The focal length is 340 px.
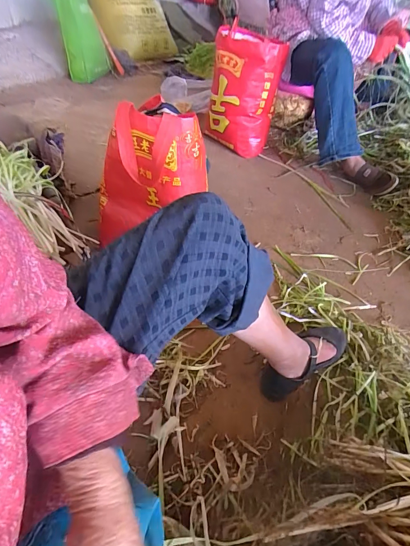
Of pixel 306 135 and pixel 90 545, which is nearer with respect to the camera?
pixel 90 545

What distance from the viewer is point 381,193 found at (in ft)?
3.738

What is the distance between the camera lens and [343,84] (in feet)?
3.445

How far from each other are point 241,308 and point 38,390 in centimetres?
28.1

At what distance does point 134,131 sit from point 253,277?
34.9cm

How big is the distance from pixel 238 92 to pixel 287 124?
393 millimetres

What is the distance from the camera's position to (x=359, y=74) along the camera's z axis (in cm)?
131.7

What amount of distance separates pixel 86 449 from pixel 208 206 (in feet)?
0.892

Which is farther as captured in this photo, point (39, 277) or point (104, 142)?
point (104, 142)

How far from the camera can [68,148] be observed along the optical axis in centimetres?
137.9

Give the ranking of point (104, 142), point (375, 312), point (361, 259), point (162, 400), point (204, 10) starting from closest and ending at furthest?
1. point (162, 400)
2. point (375, 312)
3. point (361, 259)
4. point (104, 142)
5. point (204, 10)

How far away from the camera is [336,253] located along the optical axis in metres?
0.949

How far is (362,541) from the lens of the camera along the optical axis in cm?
40.7

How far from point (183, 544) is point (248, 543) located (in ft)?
0.300

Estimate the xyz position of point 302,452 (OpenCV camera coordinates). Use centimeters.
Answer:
(17.0, 31.2, 57.4)

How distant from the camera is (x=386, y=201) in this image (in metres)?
1.122

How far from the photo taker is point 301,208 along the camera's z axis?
107.6cm

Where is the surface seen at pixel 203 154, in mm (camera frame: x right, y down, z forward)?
(-2, -224, 633)

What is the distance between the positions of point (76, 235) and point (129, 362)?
0.421 m

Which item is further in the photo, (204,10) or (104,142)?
(204,10)

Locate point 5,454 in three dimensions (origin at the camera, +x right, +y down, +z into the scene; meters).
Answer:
(-0.114, 0.104, 0.200)

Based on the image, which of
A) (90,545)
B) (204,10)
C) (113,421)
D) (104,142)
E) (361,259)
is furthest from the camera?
(204,10)

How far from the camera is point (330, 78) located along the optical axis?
1064 millimetres
